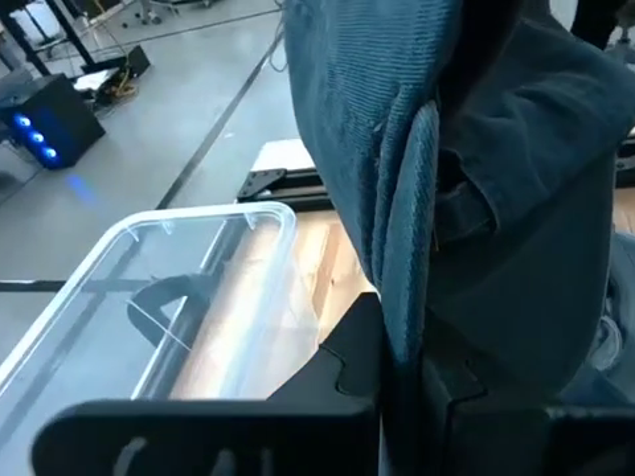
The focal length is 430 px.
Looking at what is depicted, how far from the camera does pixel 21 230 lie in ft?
8.607

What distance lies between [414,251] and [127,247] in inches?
15.23

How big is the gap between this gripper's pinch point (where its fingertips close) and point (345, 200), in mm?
32

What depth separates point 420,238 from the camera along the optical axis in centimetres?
7.6

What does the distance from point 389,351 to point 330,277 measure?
0.403 metres

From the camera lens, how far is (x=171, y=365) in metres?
0.446

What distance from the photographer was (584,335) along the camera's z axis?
0.162 metres

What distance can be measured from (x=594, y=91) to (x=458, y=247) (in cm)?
8.3

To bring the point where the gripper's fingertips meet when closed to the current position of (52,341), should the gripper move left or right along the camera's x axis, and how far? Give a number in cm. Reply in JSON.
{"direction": "left", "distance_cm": 22.2}

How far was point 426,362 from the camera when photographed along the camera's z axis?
70 mm

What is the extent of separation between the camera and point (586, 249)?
0.512 ft

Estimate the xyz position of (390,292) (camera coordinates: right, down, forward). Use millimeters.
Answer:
(15, 11, 83)

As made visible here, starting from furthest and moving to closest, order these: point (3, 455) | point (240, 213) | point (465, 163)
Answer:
point (240, 213) → point (3, 455) → point (465, 163)

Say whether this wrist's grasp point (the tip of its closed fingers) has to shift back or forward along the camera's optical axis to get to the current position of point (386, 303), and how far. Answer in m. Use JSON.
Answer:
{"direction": "back", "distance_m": 0.023}

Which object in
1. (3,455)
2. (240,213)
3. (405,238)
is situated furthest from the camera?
(240,213)

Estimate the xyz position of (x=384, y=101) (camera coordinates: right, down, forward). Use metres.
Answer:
(0.013, -0.027, 0.082)

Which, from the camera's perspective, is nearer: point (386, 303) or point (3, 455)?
point (386, 303)

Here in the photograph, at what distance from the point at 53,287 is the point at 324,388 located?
2422 mm

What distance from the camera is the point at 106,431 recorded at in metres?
0.036

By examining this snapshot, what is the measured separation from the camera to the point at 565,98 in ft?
0.483

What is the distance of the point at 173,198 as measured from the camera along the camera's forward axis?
93.30 inches

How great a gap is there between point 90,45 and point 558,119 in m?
5.234

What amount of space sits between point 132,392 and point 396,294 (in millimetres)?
404

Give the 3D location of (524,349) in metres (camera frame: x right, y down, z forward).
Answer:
(0.080, 0.043, 0.157)

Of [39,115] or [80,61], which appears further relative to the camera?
[80,61]

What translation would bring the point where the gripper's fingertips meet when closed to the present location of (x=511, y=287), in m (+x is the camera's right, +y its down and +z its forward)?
(0.052, -0.002, 0.043)

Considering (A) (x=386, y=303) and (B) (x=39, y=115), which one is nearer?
(A) (x=386, y=303)
